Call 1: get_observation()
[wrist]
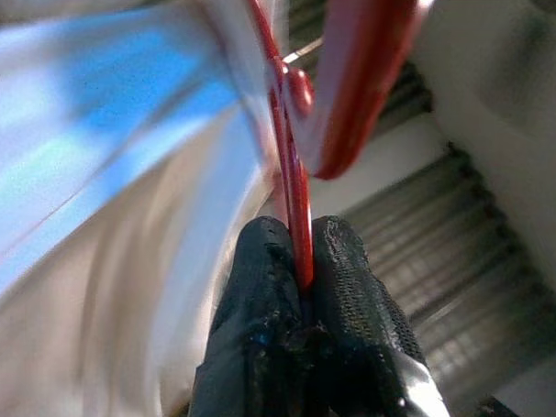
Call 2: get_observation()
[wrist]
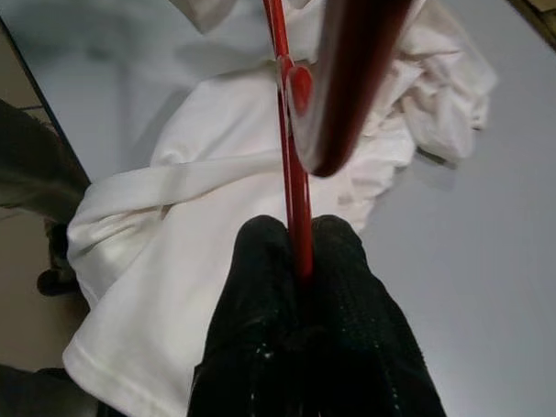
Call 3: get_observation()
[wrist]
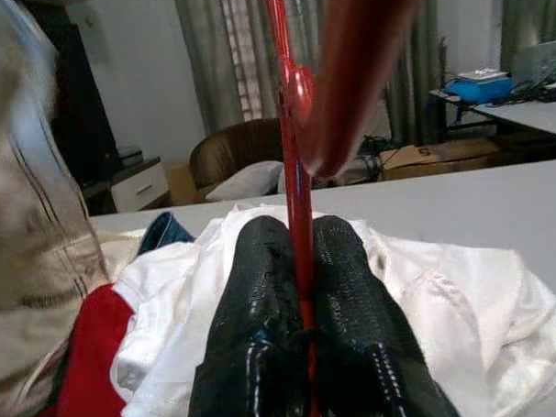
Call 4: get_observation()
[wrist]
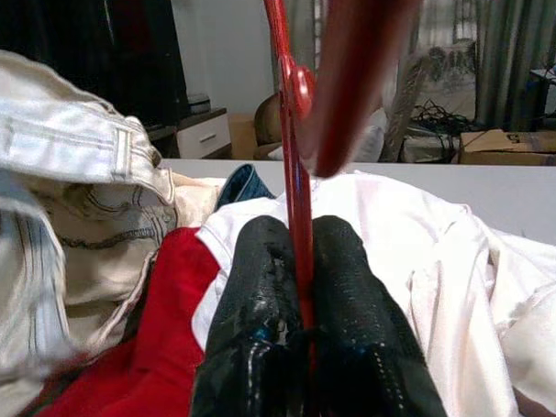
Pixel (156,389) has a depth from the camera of 21.3 centimetres.
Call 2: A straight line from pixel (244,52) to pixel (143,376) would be 24.3 centimetres long.
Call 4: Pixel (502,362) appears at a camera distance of 18.3 centimetres.
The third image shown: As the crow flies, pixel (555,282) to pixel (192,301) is 34.7 centimetres.
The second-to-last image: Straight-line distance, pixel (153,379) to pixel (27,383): 16.8 centimetres.
